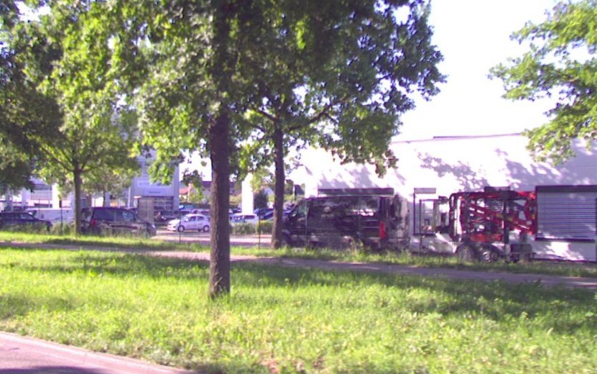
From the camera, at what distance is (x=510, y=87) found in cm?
1799

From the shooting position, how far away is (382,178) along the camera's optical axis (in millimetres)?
27421

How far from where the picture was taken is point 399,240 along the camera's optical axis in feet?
79.6

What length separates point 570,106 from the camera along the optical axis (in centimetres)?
1709

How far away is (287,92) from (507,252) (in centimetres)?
1499

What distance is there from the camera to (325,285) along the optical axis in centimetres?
1245

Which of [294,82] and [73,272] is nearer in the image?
[294,82]

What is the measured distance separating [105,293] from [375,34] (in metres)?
5.41

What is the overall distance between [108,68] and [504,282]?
812 centimetres

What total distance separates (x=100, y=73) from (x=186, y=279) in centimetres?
422

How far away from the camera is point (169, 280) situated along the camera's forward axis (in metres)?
13.6

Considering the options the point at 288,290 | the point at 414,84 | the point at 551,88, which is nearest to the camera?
the point at 288,290

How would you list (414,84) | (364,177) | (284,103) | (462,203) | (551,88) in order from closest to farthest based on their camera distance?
(284,103)
(551,88)
(414,84)
(462,203)
(364,177)

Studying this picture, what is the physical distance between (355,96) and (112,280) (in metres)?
13.2

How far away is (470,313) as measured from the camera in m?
9.56

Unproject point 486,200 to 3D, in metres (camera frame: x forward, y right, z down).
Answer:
(24.70, 6.31, 0.45)

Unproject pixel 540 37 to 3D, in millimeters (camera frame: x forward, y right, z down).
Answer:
(16680, 5471, -3306)

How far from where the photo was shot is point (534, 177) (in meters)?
26.5

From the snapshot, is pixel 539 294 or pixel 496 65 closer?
pixel 539 294

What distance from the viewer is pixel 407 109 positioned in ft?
78.0

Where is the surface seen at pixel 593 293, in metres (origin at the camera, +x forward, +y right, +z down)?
(11.99, 4.77, 1.68)

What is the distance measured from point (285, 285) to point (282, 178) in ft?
176

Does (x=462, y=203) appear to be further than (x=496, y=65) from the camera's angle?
Yes
